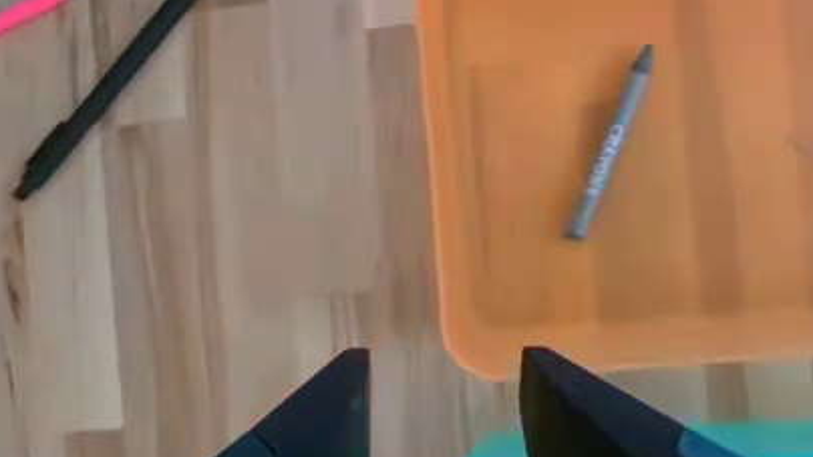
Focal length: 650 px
Query: If the left half of the photo were blacked out, could you still see the part of the orange bin near (809, 220)? Return JSON.
Result: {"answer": "yes"}
Query: If a vertical line through the gripper splits the frame and I delete the piece lacking the grey crayon near (576, 230), is it the left or right piece that gets deleted? Return JSON.
Result: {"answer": "left"}
